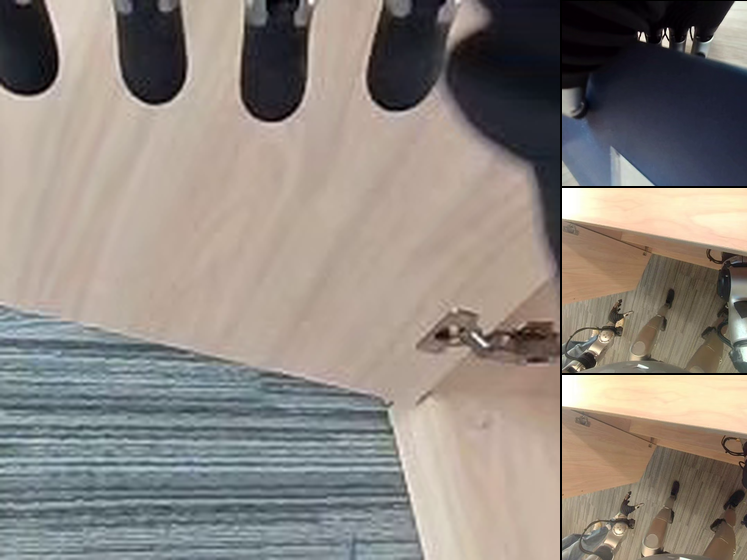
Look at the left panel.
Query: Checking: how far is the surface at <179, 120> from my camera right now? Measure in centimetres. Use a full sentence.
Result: Along the camera's viewing axis, the surface at <179, 120> is 42.6 cm out.
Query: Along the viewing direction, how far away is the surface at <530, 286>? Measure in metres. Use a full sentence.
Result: The estimated depth of the surface at <530, 286> from the camera is 0.537 m.
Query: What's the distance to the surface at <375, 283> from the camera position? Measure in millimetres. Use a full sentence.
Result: In camera coordinates, the surface at <375, 283> has a depth of 540 mm.
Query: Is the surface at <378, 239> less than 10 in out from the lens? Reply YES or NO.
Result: NO
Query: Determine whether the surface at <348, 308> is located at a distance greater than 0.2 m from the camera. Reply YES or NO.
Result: YES
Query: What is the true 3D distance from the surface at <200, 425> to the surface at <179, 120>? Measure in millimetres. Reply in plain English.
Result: Straight-line distance, the surface at <200, 425> to the surface at <179, 120>: 290 mm.
